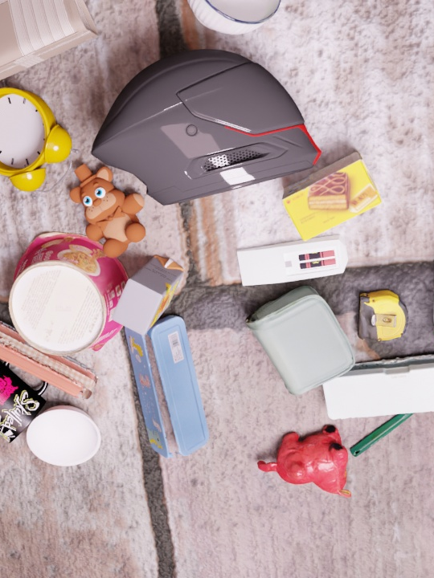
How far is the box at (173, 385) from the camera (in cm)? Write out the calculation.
Edge pixels: (157, 321), (187, 455)
Real size across the view ≈ 20.0 cm
Size in pixels = √((187 - 157)² + (455 - 321)²) = 137 px
Focal length ≈ 740 px
Depth = focal length · real size / size in pixels = 740 · 20.0 / 137 = 108.0 cm
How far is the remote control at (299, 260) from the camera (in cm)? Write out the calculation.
Edge pixels: (239, 269), (347, 252)
Real size across the view ≈ 14.5 cm
Size in pixels = √((347 - 239)² + (269 - 252)²) = 109 px
Depth = focal length · real size / size in pixels = 740 · 14.5 / 109 = 98.4 cm
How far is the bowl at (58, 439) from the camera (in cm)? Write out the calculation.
Edge pixels: (25, 436), (101, 436)
Real size across the view ≈ 11.4 cm
Size in pixels = 101 - 25 = 76 px
Depth = focal length · real size / size in pixels = 740 · 11.4 / 76 = 111.0 cm
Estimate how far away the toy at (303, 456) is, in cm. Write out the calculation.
Edge pixels: (258, 461), (348, 461)
Real size across the view ≈ 12.8 cm
Size in pixels = 348 - 258 = 90 px
Depth = focal length · real size / size in pixels = 740 · 12.8 / 90 = 105.2 cm
